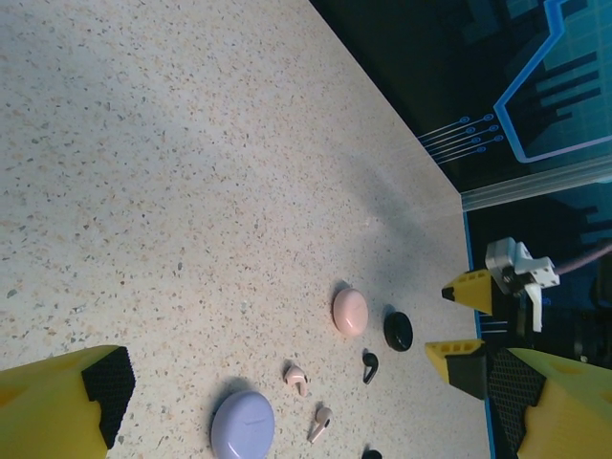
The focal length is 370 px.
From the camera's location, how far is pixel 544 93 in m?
0.64

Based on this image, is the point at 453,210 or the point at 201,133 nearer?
the point at 201,133

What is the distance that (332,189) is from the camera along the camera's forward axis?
17.16 inches

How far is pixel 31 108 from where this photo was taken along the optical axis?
20.3 centimetres

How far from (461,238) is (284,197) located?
60.3 cm

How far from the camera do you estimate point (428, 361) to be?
0.55m

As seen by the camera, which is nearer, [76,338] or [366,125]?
[76,338]

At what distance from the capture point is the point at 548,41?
0.56 m

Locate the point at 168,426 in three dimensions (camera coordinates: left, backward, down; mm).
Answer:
(84, -225, 121)

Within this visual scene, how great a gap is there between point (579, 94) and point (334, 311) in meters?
0.61

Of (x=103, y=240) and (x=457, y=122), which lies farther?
(x=457, y=122)

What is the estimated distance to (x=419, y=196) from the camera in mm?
670

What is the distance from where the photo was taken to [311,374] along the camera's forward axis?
0.34 m

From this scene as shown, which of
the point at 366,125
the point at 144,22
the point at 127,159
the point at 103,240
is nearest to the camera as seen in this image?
the point at 103,240

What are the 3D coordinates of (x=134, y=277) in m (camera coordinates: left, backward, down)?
(0.106, -0.228, 0.030)

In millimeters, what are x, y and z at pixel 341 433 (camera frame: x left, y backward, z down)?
(-34, -354, 196)

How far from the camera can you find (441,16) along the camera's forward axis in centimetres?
53.2

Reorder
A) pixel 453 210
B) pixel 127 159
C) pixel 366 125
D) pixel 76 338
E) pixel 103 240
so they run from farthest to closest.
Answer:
1. pixel 453 210
2. pixel 366 125
3. pixel 127 159
4. pixel 103 240
5. pixel 76 338

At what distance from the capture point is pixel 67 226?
0.671ft

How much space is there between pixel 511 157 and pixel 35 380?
0.91 m

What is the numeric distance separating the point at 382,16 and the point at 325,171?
281 mm

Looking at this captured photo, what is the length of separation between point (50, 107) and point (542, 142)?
2.763ft

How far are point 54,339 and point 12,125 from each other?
11.4 cm
